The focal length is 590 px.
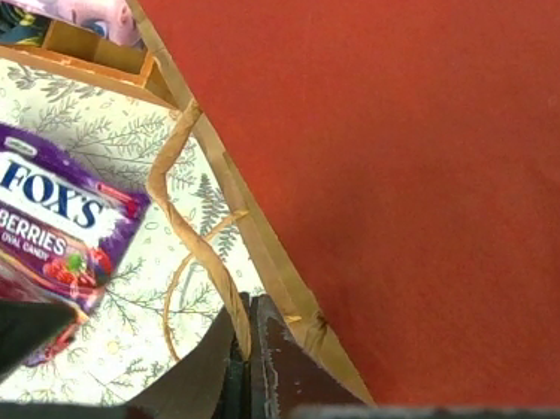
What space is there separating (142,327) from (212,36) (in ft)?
0.830

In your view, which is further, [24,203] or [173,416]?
[24,203]

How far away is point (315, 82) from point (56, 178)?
0.888 feet

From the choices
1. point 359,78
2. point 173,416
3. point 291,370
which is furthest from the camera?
point 359,78

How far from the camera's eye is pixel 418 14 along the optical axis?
16.6 centimetres

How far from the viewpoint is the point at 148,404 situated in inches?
3.09

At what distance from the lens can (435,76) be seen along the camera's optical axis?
0.523 feet

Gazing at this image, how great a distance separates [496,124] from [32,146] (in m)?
0.327

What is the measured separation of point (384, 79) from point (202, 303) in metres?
0.241

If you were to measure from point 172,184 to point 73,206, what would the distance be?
0.066 meters

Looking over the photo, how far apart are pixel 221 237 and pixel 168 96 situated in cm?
9.8

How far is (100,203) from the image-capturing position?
37.9cm

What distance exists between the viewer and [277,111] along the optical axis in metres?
0.164

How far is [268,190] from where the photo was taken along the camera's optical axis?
15.8cm

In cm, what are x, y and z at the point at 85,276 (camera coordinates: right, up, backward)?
(-12.8, -4.4, -38.0)

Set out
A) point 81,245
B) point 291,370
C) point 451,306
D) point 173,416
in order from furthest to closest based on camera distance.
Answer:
point 81,245
point 451,306
point 291,370
point 173,416

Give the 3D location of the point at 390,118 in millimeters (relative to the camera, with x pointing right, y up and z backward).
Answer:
(29, 24, -158)

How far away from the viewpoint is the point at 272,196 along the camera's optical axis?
6.19 inches

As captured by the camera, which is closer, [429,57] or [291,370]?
[291,370]

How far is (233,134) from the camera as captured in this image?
16.3 centimetres

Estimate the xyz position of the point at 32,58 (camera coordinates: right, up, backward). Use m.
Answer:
(-0.172, 0.105, -0.401)

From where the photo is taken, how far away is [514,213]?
14.5 centimetres

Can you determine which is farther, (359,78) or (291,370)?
(359,78)
